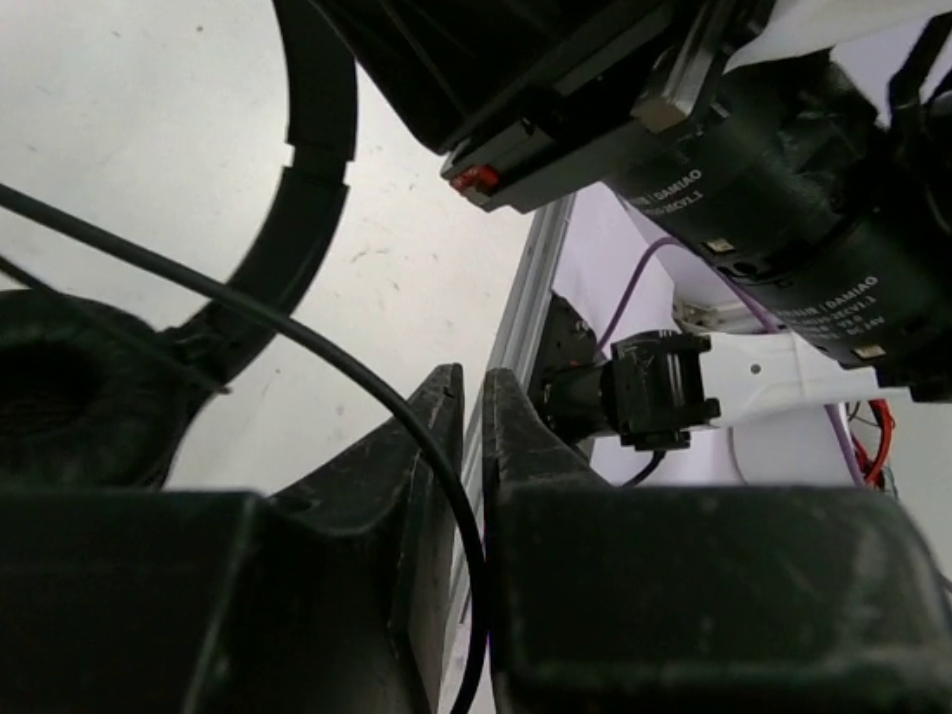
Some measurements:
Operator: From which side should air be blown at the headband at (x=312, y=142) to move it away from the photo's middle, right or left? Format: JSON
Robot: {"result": "right"}
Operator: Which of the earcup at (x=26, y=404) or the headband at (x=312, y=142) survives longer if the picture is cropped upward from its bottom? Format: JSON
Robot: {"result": "the headband"}
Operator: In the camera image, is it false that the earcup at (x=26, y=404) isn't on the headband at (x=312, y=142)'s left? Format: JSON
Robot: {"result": "yes"}
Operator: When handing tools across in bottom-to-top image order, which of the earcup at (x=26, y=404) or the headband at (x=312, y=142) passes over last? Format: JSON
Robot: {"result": "the headband"}
